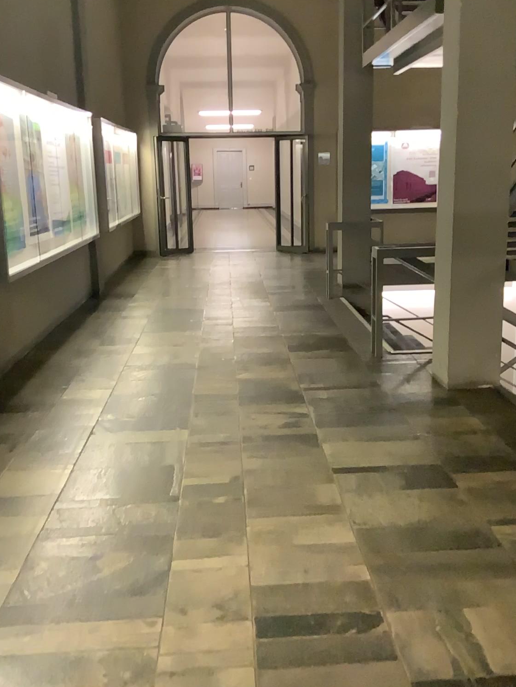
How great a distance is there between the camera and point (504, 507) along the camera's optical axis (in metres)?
3.28

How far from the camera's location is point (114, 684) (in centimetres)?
223

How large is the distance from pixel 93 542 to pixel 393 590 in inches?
48.8

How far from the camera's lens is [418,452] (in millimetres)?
3937

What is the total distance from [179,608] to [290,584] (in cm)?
41

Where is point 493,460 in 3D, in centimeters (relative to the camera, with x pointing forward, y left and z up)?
(383, -124, -61)

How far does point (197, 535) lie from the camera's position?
122 inches

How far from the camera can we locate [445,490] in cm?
347

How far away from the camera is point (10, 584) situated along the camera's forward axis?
2776 millimetres

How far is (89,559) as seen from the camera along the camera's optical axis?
2927mm

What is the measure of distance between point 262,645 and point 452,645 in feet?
1.98

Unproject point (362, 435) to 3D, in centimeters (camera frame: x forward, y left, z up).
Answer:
(421, -60, -53)

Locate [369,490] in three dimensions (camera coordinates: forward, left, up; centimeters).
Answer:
(350, -53, -70)

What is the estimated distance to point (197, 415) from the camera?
15.2 ft

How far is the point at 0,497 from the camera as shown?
11.5 ft
